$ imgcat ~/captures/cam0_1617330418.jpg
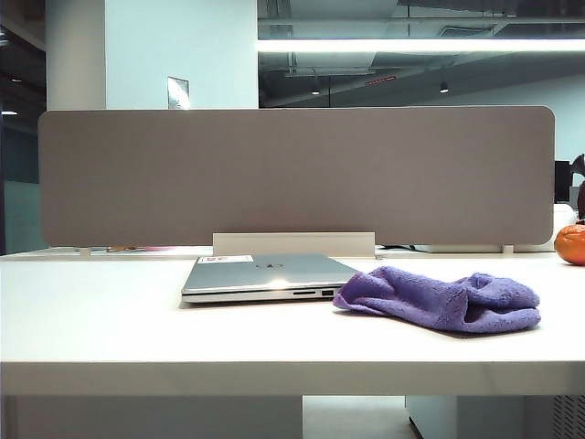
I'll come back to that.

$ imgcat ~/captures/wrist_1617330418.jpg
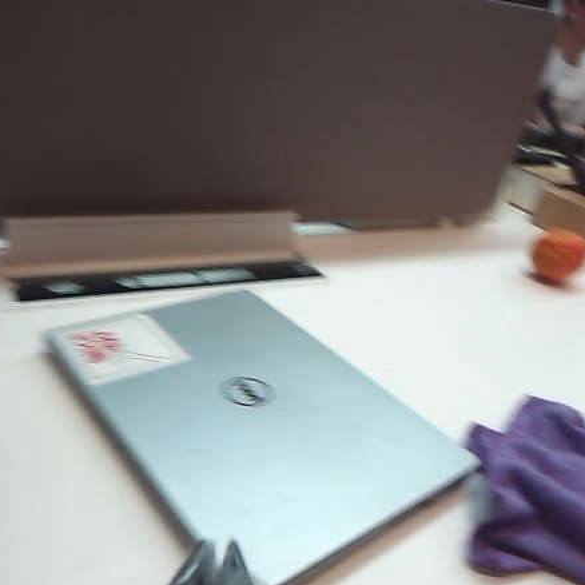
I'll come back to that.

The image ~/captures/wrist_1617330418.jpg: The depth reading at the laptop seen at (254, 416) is 49cm.
